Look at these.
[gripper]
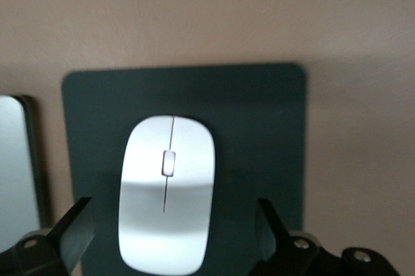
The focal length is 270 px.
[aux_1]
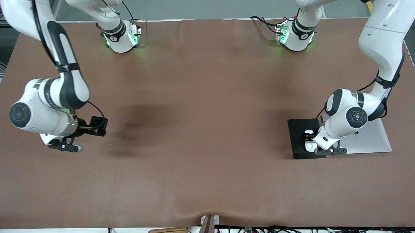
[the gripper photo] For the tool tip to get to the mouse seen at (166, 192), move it 0.6 cm to the left, 0.8 cm up and 1.1 cm forward.
